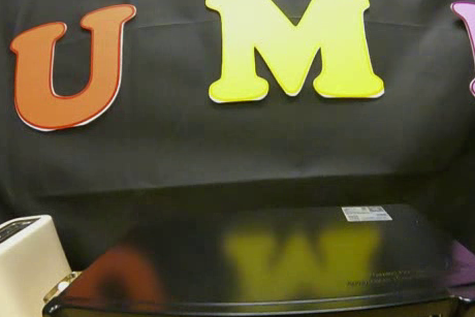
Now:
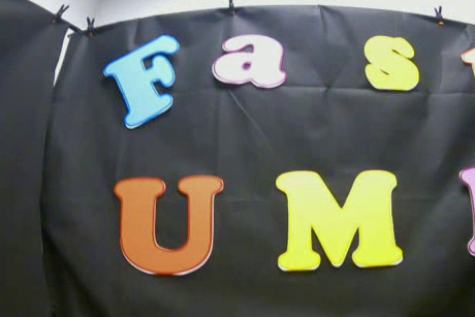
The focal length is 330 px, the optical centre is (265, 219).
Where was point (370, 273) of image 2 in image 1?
[340, 108]
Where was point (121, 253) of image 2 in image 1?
[15, 114]
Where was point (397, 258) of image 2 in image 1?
[376, 90]
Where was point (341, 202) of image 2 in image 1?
[294, 20]
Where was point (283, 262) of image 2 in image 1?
[216, 92]
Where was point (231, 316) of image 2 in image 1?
[149, 177]
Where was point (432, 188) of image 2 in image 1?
[416, 17]
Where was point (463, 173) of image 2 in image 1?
[455, 7]
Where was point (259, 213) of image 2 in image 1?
[183, 37]
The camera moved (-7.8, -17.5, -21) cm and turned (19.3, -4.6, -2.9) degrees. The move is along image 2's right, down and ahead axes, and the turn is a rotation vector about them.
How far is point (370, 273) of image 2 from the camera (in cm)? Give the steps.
Same point in image 1: (340, 108)
Lens distortion: too large to triangulate
Depth ≈ 78.3 cm
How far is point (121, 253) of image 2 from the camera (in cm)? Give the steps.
Same point in image 1: (15, 114)
Lens distortion: too large to triangulate
Depth ≈ 81.8 cm
